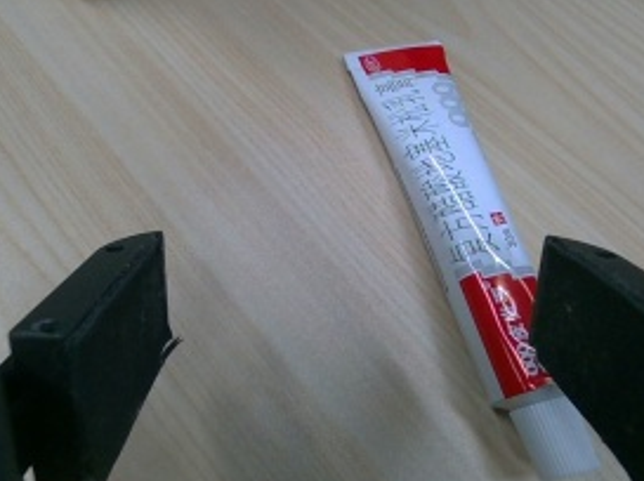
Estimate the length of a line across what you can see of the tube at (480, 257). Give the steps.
Real size ≈ 13.2 cm
Edges: (391, 49), (575, 476)
Size in the image = √((575 − 391)² + (476 − 49)²) = 465 px
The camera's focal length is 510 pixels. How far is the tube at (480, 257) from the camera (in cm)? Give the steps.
Depth = focal length × real size / size in the image = 510 × 13.2 / 465 = 14.5 cm
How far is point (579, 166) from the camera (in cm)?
17.4
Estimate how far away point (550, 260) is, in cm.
8.9
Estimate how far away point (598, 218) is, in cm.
16.6
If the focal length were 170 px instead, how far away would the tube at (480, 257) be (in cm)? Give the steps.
Depth = focal length × real size / size in the image = 170 × 13.2 / 465 = 4.8 cm
